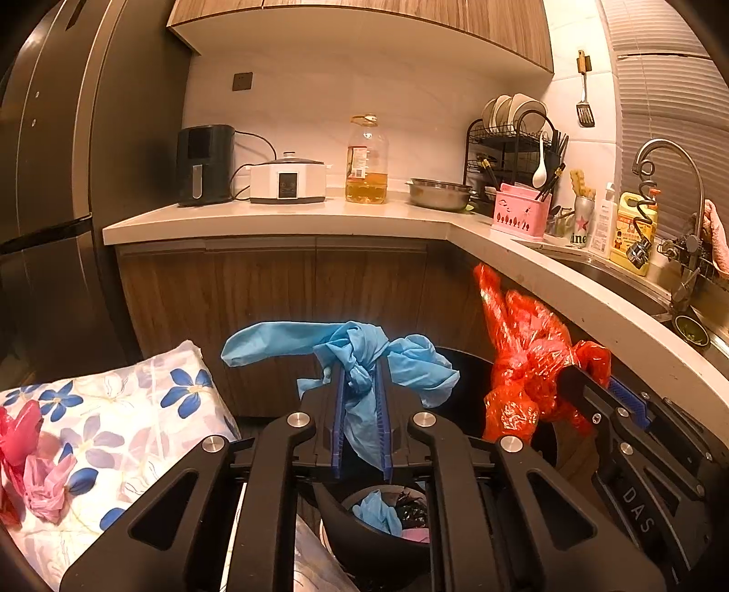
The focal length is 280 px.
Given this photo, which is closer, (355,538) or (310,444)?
(310,444)

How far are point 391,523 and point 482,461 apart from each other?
0.379m

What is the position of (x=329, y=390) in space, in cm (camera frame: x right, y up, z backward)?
(-1.2, -3.2, -9.5)

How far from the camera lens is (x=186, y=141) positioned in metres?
0.744

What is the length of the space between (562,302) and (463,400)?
202 millimetres

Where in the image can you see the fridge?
(49,190)

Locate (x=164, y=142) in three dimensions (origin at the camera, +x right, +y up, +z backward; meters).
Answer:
(-0.785, 0.618, -0.780)

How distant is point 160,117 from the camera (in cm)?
69.1

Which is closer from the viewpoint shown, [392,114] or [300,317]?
[300,317]

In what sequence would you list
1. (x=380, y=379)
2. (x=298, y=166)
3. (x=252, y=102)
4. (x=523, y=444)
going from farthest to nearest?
(x=252, y=102) > (x=298, y=166) > (x=380, y=379) > (x=523, y=444)

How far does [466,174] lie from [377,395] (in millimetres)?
1350

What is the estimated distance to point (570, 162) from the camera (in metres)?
0.776

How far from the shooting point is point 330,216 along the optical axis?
647 millimetres

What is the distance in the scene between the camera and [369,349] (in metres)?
0.119

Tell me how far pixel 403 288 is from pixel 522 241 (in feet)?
1.138

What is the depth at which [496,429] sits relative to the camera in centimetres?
11.8

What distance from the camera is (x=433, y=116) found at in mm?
1077

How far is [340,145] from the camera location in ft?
3.524

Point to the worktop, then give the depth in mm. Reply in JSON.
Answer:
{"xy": [273, 218], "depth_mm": 627}
